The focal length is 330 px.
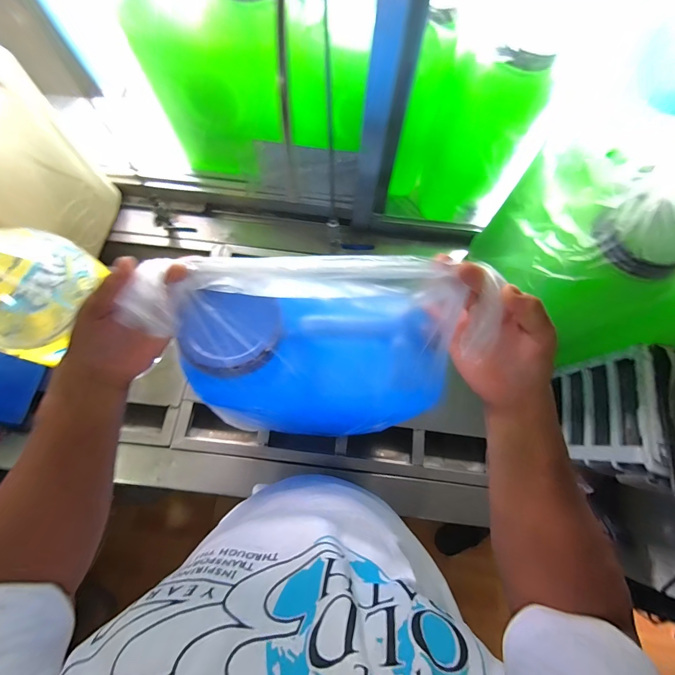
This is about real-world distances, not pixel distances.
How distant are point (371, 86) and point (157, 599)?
0.691m

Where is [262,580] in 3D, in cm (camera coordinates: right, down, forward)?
(-5.9, 19.0, 25.8)

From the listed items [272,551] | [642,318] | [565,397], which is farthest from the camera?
[565,397]

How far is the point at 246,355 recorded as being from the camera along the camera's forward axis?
0.352 m

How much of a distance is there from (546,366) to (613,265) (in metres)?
0.248

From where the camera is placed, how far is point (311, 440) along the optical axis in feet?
2.407

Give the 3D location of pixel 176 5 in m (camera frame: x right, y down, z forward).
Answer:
(-0.293, -0.604, 0.602)

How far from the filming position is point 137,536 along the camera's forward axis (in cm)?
123.8

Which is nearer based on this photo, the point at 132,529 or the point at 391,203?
the point at 391,203

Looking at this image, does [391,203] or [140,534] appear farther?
[140,534]

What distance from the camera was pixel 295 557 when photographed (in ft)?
0.916

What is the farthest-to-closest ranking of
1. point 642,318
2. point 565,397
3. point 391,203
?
point 391,203, point 565,397, point 642,318

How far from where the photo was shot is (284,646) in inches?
8.35

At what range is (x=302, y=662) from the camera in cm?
20.3

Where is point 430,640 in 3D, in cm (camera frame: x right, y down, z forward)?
(5.8, 18.7, 20.4)

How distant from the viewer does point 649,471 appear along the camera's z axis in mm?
496

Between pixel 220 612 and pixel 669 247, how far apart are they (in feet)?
1.973

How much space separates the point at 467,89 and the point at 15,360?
95.8 centimetres

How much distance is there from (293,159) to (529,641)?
91.1cm

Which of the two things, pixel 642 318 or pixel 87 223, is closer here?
pixel 642 318

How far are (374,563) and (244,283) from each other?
0.289 meters

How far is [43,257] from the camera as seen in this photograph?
1.676ft

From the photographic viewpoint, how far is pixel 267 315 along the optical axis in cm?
35.1
